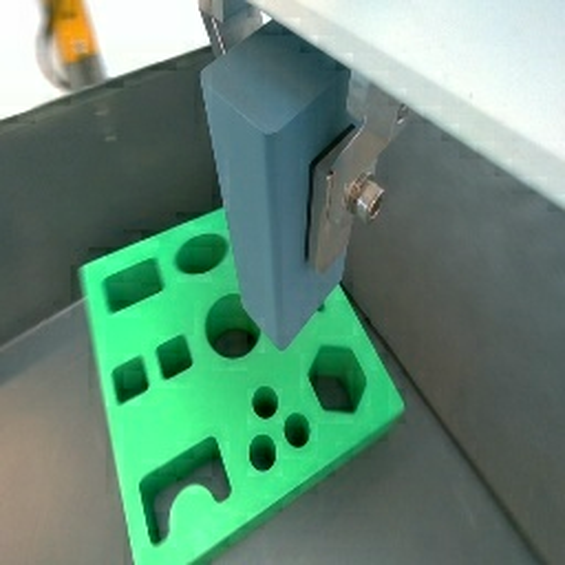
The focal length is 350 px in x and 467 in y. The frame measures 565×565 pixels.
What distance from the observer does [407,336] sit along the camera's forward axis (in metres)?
0.36

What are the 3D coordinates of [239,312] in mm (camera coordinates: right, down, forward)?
(-38, 23, 355)

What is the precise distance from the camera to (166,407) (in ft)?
0.93

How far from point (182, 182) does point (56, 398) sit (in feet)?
0.70

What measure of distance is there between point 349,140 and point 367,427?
223mm

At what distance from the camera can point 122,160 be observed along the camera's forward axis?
352 millimetres

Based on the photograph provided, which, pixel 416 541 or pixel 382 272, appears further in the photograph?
pixel 382 272

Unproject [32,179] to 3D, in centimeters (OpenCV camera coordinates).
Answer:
(-22.3, -7.0, 31.2)

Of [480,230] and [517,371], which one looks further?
[480,230]

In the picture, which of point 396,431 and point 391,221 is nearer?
point 396,431

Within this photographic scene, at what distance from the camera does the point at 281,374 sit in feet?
1.00

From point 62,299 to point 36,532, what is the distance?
16.8 centimetres

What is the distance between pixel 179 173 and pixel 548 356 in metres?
0.39

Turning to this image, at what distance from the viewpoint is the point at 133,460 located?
26.4 centimetres

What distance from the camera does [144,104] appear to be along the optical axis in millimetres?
343

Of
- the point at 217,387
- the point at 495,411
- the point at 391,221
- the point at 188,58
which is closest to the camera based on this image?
the point at 217,387

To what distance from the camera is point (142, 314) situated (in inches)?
12.60

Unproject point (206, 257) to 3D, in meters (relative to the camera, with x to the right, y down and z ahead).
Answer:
(-0.078, -0.021, 0.386)

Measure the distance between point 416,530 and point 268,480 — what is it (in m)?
0.14

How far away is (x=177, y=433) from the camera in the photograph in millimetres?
275

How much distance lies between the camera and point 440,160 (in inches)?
13.82

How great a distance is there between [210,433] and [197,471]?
4.4cm

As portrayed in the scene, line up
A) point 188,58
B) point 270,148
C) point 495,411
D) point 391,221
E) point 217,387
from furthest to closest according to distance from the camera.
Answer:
point 391,221 → point 188,58 → point 495,411 → point 217,387 → point 270,148
